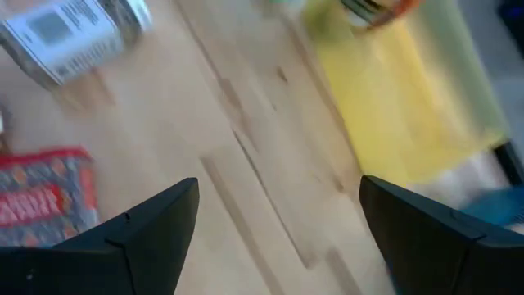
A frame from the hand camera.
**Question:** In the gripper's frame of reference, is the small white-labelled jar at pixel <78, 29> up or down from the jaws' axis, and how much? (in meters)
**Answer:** Up 0.068 metres

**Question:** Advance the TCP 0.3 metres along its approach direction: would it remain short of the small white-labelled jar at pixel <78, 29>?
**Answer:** No

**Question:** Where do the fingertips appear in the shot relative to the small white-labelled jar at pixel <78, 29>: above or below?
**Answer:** Below

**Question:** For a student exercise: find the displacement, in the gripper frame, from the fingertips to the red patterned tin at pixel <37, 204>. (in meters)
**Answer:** Left 0.163 metres; down 0.044 metres; forward 0.058 metres

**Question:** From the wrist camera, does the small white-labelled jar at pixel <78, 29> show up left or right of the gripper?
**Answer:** Left

